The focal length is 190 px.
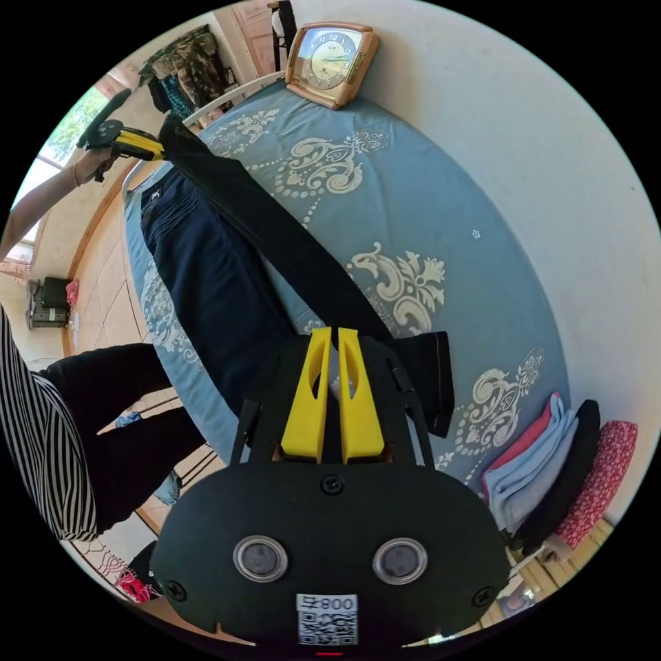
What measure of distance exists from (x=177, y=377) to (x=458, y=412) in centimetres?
53.5

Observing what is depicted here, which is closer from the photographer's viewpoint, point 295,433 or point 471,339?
point 295,433

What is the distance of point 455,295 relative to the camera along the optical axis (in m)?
0.282

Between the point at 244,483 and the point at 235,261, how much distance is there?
0.330 metres

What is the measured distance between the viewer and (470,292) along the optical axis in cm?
27.9

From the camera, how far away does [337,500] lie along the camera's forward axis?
0.041 meters

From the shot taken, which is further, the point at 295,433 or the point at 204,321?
the point at 204,321

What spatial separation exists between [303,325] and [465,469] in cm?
42.6

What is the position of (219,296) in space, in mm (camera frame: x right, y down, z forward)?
(-193, -71, 297)

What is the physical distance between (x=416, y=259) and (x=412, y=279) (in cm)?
3.6

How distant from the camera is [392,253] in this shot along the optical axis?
0.288 meters

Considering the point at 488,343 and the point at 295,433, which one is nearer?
the point at 295,433

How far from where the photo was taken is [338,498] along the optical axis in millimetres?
42

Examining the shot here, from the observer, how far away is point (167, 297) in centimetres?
31.6

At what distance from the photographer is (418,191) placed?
11.00 inches

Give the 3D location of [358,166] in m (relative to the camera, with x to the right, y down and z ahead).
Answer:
(0.050, -0.327, 0.285)

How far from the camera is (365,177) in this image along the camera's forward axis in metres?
0.285

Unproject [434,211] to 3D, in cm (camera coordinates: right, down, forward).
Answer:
(18.3, -22.7, 27.9)

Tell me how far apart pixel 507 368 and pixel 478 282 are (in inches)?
6.68

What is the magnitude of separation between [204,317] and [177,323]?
0.082 m

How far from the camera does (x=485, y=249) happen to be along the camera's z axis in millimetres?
271
